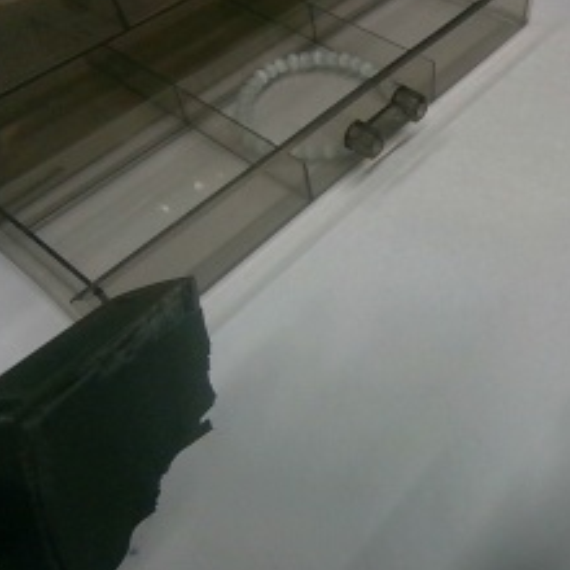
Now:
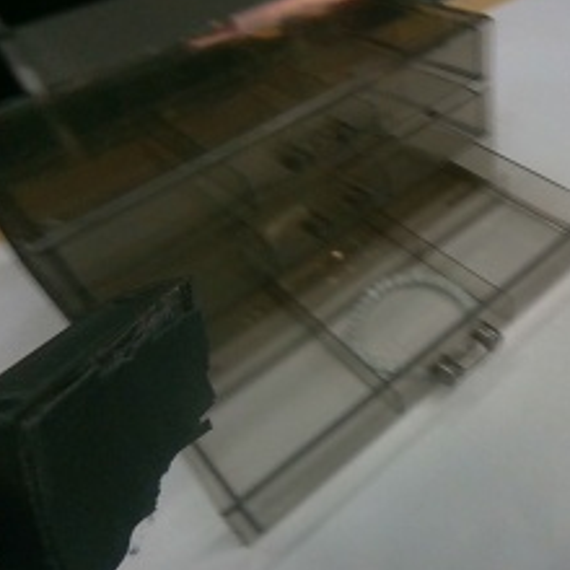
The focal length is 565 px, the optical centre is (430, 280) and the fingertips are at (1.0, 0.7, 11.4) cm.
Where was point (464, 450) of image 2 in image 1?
[392, 230]
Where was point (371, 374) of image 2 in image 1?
[265, 143]
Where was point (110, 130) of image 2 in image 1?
out of view
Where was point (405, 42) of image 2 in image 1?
out of view
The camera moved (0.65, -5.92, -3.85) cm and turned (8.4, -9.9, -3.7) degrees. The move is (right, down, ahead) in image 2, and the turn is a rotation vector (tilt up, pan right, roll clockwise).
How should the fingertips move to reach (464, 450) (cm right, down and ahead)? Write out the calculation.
In image 1: (392, 230)
Lens distortion: small
With the camera's turn undone = (392, 230) rotated by (-8.4, 9.9, 3.7) degrees = (491, 314)
Parallax in y = 314 - 450 = -136 px
Pixels from centre = 314 - 280 = 34 px
Depth = (focal length × move down - pixels from centre × move ahead) / parallax = (565 × (-5.92) - 34 × (-3.85)) / (-136) = (-3344.8 - (-130.9)) / (-136) = -3213.9 / (-136) = 23.6 cm
Right of the camera = (x - centre x) × depth / focal length = (464 - 430) × 23.6 / 565 = 1.4 cm
Down from the camera = (y - centre y) × depth / focal length = (450 - 280) × 23.6 / 565 = 7.1 cm
Offset = (right, down, depth) - fingertips = (1.4, 7.1, 23.6) - (1.0, 0.7, 11.4) = (0.4, 6.4, 12.2) cm
Between the fingers? no
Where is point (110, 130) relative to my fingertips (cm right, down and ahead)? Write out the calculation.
In image 1: out of view, so can't triangulate
Depth by eye ≈ 29.3 cm
Right of the camera ≈ -16.8 cm
Down from the camera ≈ -7.8 cm
Offset = (right, down, depth) - fingertips = (-16.8, -7.8, 29.3) - (1.0, 0.7, 11.4) = (-17.8, -8.5, 17.9) cm
Between the fingers? no
